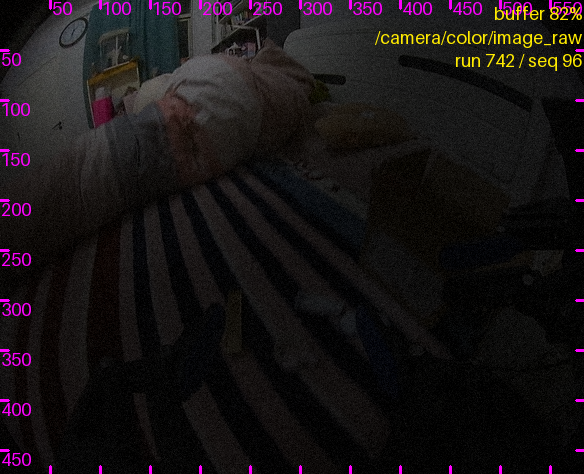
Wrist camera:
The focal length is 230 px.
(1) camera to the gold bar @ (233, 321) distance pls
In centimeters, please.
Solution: 25.5 centimetres
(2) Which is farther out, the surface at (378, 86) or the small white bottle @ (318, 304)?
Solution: The surface at (378, 86)
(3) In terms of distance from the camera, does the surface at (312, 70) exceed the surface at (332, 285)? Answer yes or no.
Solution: Yes
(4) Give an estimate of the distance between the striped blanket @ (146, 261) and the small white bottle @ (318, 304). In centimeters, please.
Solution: 30.8 centimetres
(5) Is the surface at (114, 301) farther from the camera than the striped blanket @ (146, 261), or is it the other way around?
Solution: The striped blanket @ (146, 261)
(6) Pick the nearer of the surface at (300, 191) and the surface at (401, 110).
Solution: The surface at (300, 191)
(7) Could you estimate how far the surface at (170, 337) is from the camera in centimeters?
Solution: 24.4 centimetres
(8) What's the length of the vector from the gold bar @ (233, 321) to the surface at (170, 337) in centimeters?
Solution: 9.2 centimetres
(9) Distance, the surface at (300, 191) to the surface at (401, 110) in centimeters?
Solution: 58.3 centimetres
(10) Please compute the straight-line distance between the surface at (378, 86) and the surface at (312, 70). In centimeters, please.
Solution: 45.9 centimetres
